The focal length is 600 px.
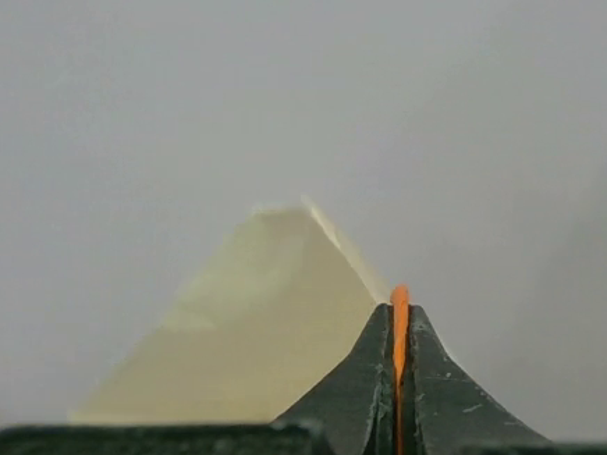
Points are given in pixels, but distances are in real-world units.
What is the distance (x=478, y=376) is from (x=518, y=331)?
0.060 metres

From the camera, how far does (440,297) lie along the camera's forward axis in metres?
0.539

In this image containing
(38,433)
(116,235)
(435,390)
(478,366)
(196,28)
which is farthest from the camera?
(478,366)

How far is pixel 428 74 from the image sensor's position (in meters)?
0.479

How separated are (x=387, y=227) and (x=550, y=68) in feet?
0.630

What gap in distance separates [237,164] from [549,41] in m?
0.274

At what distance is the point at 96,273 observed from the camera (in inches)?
20.19

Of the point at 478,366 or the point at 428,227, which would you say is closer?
the point at 428,227

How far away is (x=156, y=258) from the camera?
0.512m

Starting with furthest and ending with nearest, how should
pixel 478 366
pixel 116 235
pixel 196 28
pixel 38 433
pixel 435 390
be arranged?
1. pixel 478 366
2. pixel 116 235
3. pixel 196 28
4. pixel 435 390
5. pixel 38 433

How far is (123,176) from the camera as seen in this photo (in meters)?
0.490

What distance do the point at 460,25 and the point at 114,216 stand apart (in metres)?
0.311

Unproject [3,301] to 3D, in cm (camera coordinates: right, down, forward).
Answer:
(-23.4, 5.9, 51.5)

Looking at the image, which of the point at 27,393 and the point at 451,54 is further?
the point at 27,393

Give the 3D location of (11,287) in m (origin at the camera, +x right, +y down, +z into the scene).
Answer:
(-0.226, 0.048, 0.511)

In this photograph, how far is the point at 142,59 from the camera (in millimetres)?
465

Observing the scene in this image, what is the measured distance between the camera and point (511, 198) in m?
0.516

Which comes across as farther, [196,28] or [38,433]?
[196,28]

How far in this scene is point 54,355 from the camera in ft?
1.748

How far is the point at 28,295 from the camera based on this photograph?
51.5 centimetres

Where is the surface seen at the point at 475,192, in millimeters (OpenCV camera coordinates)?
(151, -30, 511)

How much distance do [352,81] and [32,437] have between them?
46.2 cm

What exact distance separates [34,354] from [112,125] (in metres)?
0.204
